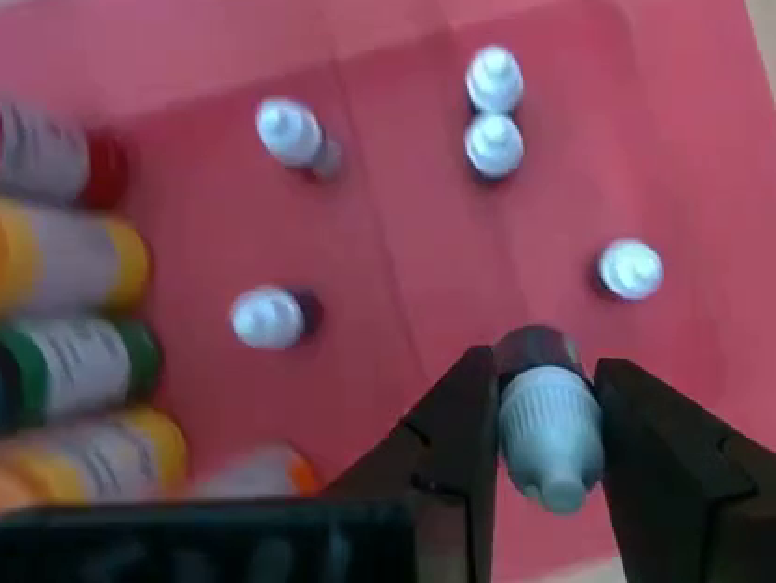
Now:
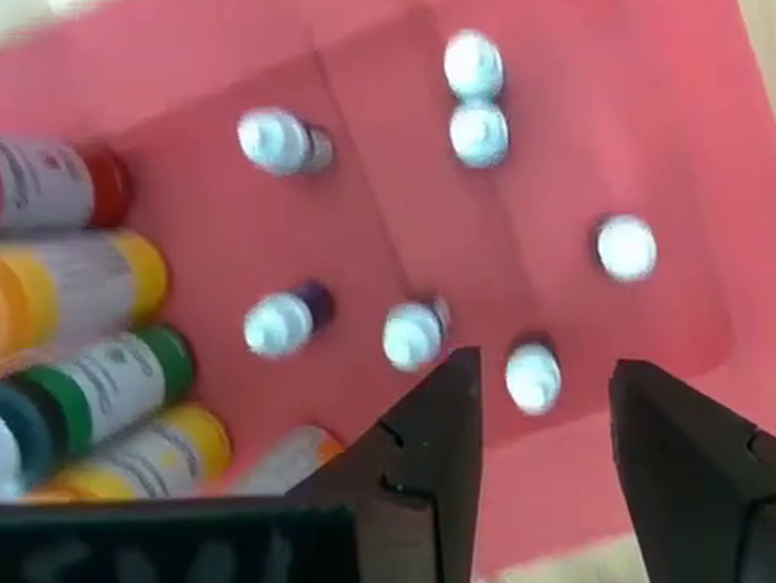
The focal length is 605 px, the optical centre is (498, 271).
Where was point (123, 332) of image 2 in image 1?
[95, 313]
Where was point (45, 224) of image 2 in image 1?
[36, 187]
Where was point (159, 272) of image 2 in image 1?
[141, 261]
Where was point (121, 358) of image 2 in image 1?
[90, 336]
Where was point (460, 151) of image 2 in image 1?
[474, 159]
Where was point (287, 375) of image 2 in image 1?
[261, 382]
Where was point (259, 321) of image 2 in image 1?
[249, 307]
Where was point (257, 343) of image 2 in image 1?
[245, 329]
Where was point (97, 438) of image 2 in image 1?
[52, 411]
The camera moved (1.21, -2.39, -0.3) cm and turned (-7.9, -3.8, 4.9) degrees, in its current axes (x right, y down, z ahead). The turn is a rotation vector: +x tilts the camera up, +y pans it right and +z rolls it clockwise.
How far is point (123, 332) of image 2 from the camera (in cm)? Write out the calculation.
Match in image 1: (95, 313)
Lens distortion: small
Without the rotation = (95, 313) rotated by (7.9, 3.8, -4.9) degrees = (153, 261)
Disparity in y = 261 − 332 = -71 px
Pixels from centre = 261 − 271 = -10 px
Depth = (focal length × move down − pixels from centre × move ahead) ÷ disparity = (605 × (-2.39) − (-10) × (-0.3)) ÷ (-71) = (-1445.95 − 3) ÷ (-71) = -1448.95 ÷ (-71) = 20.4 cm
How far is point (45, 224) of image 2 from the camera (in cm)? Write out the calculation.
Match in image 1: (36, 187)
Lens distortion: small
Without the rotation = (36, 187) rotated by (7.9, 3.8, -4.9) degrees = (78, 144)
Disparity in y = 144 − 224 = -80 px
Pixels from centre = 144 − 271 = -127 px
Depth = (focal length × move down − pixels from centre × move ahead) ÷ disparity = (605 × (-2.39) − (-127) × (-0.3)) ÷ (-80) = (-1445.95 − 38.1) ÷ (-80) = -1484.05 ÷ (-80) = 18.6 cm
